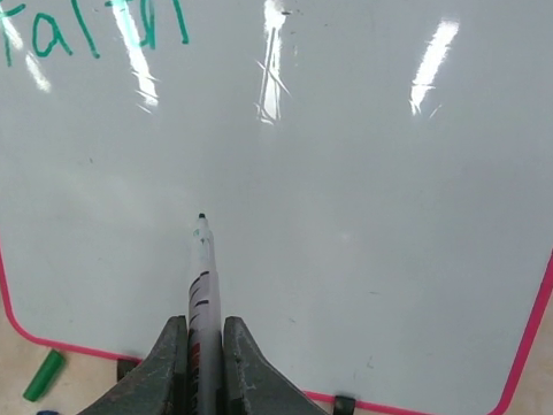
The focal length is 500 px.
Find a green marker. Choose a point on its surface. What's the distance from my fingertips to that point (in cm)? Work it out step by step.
Where the fingertips would meet: at (211, 326), depth ≈ 14.9 cm
Green marker: at (53, 363), depth ≈ 38.5 cm
Forward = object depth - fingertip depth = 38.5 - 14.9 = 23.6 cm
Right of the fingertips ≈ -12.9 cm
Down from the fingertips ≈ 6.2 cm
Distance = √(forward² + right² + down²) = √(23.6² + (-12.9)² + 6.2²) = 27.6 cm
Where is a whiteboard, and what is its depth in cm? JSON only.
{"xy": [365, 115], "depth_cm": 24.7}
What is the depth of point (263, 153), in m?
0.272
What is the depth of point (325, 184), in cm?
27.0
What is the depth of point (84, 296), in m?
0.348
